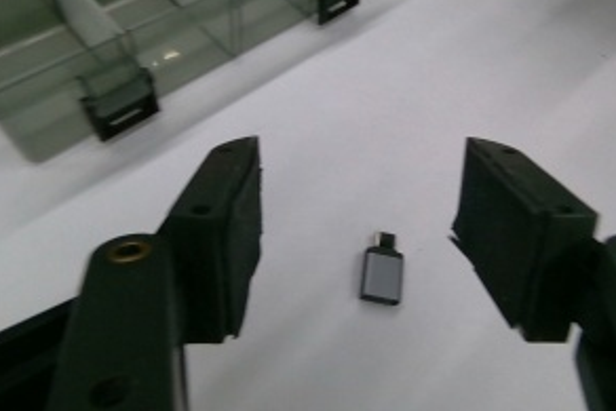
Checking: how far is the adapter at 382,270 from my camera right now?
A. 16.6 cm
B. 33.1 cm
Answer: A
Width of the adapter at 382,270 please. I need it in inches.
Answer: 0.6 in.
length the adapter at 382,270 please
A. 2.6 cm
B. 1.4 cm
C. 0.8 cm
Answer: A
